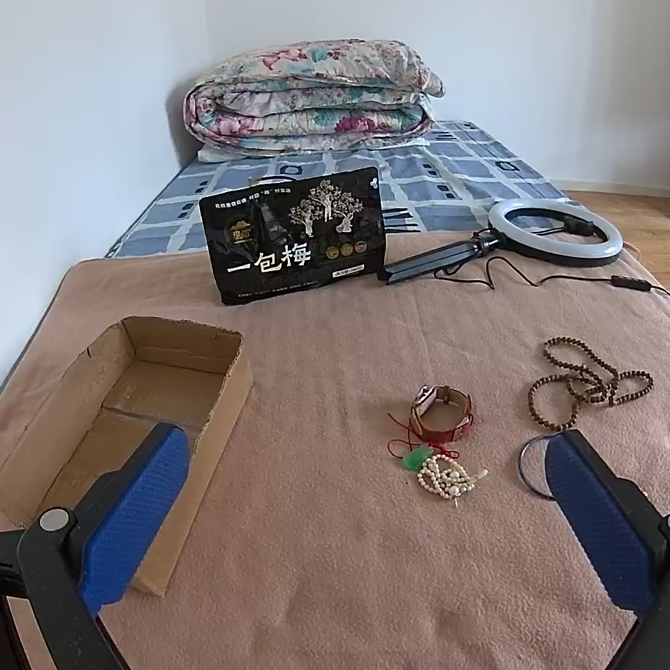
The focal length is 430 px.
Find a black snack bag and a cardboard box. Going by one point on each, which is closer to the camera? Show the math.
Black snack bag: pixel (281, 233), depth ≈ 54.0 cm
Cardboard box: pixel (145, 372), depth ≈ 43.6 cm
Compare the depths: 43.6 < 54.0
Closer to the camera: cardboard box
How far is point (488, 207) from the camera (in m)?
0.830
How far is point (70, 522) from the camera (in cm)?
6.3
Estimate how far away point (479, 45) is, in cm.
142.9
